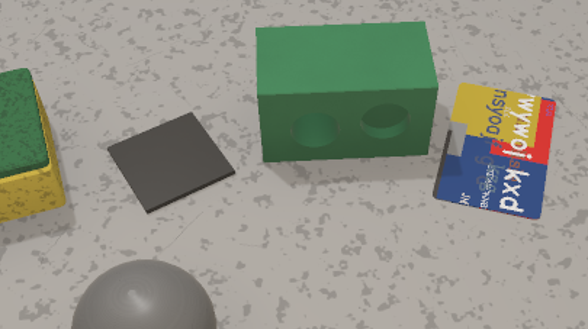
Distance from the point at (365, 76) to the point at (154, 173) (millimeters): 117 mm
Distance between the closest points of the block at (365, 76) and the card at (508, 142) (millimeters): 7 mm
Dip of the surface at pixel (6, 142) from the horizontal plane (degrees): 0 degrees
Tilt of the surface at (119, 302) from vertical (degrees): 80 degrees
